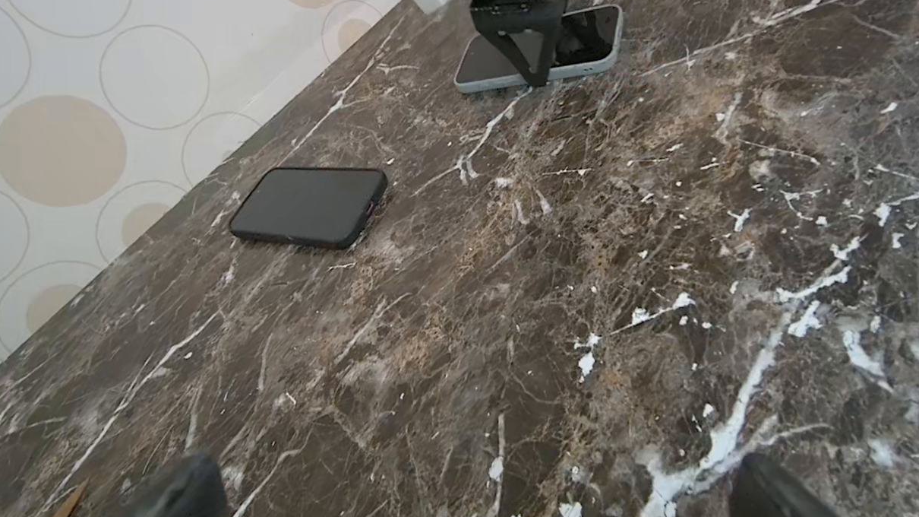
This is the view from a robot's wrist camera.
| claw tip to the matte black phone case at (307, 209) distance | 37 cm |
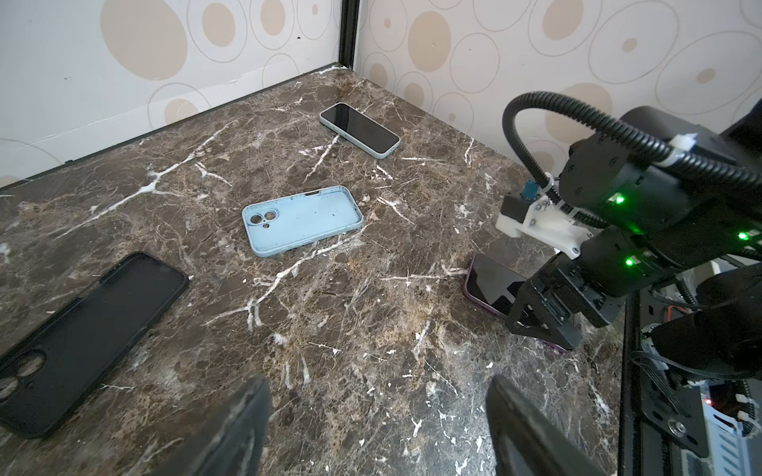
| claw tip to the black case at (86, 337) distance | 31 cm |
